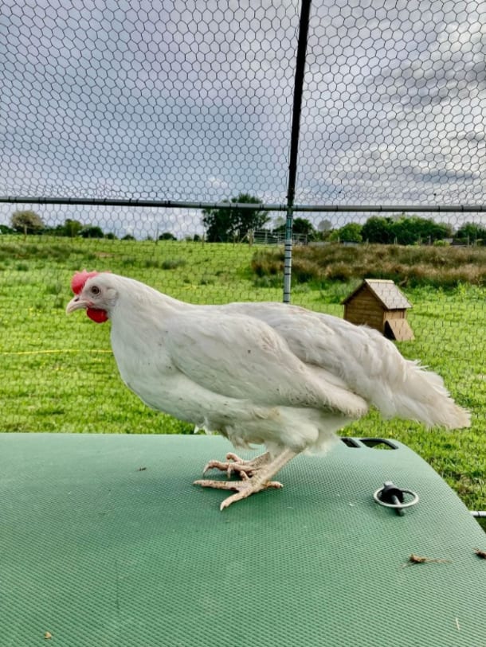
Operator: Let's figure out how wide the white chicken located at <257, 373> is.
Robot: 20.7 cm
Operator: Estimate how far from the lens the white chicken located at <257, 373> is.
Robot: 56.9 cm
